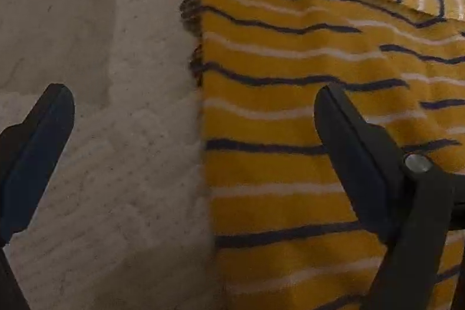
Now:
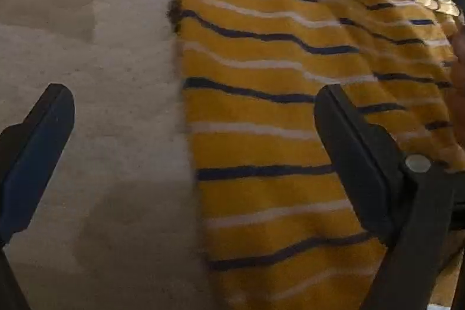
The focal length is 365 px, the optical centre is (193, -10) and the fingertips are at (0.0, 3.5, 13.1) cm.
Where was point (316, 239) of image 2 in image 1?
[349, 296]
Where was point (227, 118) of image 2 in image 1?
[252, 178]
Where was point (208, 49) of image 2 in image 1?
[232, 104]
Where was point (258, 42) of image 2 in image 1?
[291, 87]
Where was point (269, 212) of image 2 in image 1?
[296, 272]
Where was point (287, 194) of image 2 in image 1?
[318, 253]
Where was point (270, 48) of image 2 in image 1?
[304, 93]
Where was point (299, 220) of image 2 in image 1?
[332, 282]
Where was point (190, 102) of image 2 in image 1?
[211, 163]
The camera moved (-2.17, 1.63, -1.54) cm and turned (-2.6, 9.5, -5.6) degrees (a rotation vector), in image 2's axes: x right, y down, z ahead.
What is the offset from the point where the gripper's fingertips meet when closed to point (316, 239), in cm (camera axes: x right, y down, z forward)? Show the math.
Match in image 1: (349, 296)
Lens distortion: too large to triangulate
Depth ≈ 13.5 cm
Right of the camera ≈ 5.8 cm
Down from the camera ≈ 11.7 cm
From the fingertips = (right, down, depth) - fingertips = (5.8, 11.7, 13.5) - (0.0, 3.5, 13.1) = (5.8, 8.2, 0.4) cm
Between the fingers? no
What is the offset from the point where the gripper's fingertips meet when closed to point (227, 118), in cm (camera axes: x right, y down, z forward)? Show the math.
Match in image 1: (252, 178)
Lens distortion: noticeable, but triangulation still works here
Without the rotation = (252, 178) rotated by (2.6, -9.5, 5.6) degrees = (173, 158)
Disparity in x = 173 - 227 = -54 px
Pixels from centre = 173 - 193 = -20 px
Depth = (focal length * move right - pixels from centre * move ahead) / disparity = (365 * (-2.17) - (-20) * (-1.54)) / (-54) = (-792.05 - 30.8) / (-54) = -822.85 / (-54) = 15.2 cm
Right of the camera ≈ 1.5 cm
Down from the camera ≈ 5.6 cm
From the fingertips = (right, down, depth) - fingertips = (1.5, 5.6, 15.2) - (0.0, 3.5, 13.1) = (1.5, 2.1, 2.1) cm
Between the fingers? no
